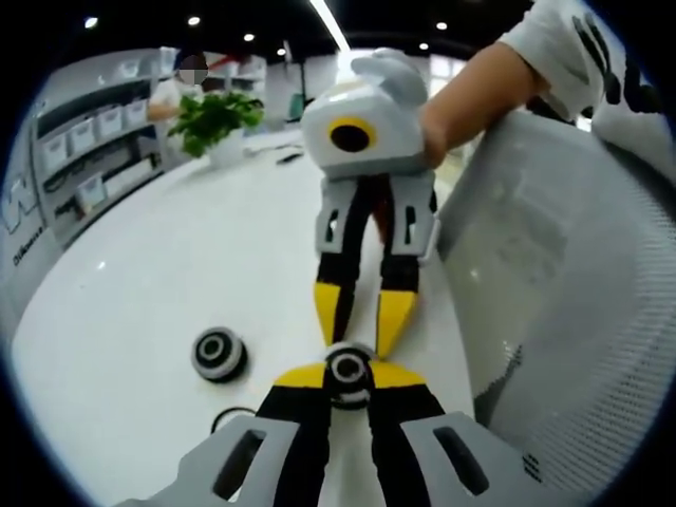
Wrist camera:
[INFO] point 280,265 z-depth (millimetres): 227
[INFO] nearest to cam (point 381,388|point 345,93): point 381,388
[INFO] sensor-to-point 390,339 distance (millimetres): 130
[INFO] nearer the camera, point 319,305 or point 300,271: point 319,305
